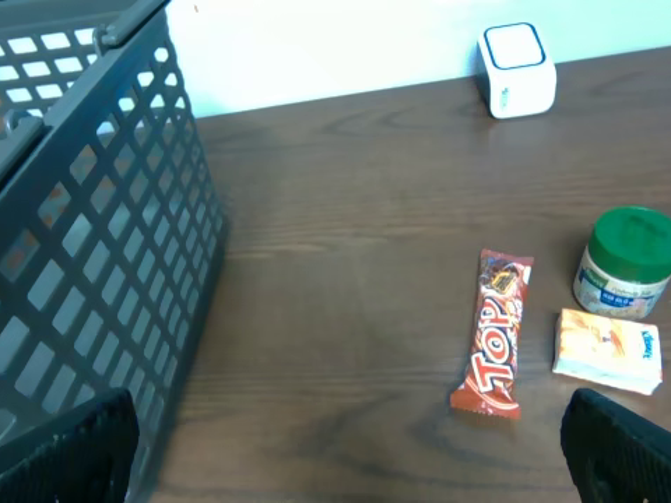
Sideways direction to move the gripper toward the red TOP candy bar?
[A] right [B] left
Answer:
[A] right
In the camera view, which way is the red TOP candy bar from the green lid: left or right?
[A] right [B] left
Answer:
[B] left
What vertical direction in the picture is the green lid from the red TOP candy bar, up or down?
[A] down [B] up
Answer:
[B] up
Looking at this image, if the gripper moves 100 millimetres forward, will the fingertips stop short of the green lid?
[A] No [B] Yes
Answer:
[B] Yes
